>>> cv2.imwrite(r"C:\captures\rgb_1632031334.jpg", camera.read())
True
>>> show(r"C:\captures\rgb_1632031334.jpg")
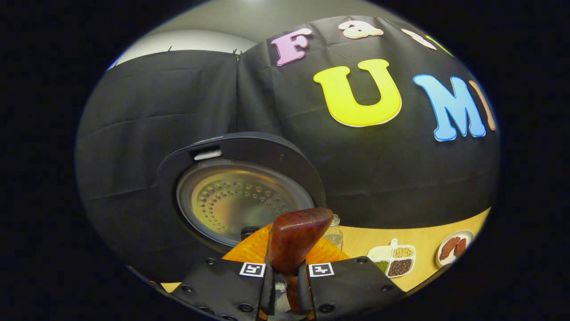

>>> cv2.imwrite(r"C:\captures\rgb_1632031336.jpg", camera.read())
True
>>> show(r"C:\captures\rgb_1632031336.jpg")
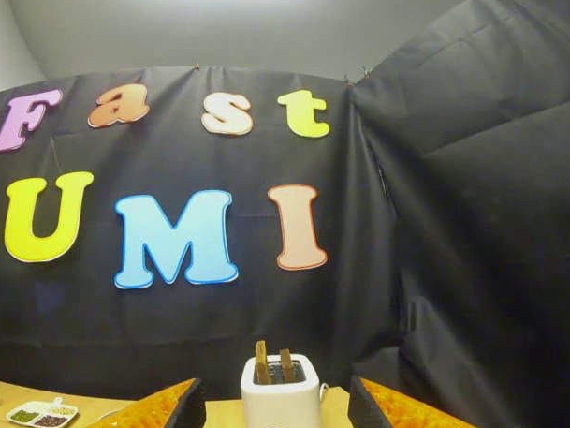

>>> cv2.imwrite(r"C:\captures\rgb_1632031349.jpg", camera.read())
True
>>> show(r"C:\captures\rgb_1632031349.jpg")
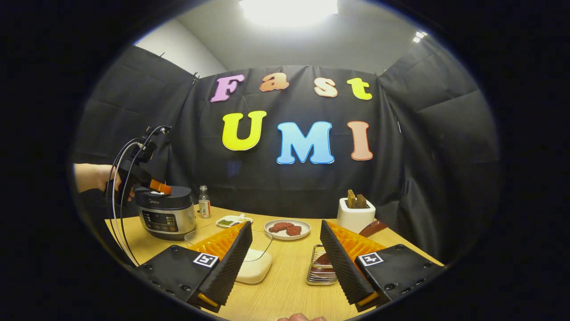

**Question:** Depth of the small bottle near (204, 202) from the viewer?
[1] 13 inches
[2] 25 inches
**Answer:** 2

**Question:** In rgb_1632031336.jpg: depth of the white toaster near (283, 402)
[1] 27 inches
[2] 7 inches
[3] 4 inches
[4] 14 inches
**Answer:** 4

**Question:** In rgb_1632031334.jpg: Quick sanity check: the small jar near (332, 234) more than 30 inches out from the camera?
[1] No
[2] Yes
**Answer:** 1

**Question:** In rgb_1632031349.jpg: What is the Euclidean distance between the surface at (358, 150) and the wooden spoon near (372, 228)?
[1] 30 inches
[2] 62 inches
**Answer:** 1

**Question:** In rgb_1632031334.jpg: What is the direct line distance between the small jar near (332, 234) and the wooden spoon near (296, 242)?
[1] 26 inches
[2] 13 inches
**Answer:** 2

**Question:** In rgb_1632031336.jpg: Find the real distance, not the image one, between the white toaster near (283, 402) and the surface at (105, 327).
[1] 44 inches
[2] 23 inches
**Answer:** 2

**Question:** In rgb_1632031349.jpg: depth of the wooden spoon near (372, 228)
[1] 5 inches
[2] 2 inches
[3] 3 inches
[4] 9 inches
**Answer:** 4

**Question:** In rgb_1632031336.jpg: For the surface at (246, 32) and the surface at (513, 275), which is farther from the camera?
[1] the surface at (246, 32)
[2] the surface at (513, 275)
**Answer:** 1

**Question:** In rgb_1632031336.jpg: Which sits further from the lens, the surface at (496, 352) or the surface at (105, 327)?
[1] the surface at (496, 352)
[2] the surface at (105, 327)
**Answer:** 2

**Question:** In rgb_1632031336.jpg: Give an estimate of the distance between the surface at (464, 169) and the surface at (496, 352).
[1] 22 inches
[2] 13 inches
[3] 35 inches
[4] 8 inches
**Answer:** 1

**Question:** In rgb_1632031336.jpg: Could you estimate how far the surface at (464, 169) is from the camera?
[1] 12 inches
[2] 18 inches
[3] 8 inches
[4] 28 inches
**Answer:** 4

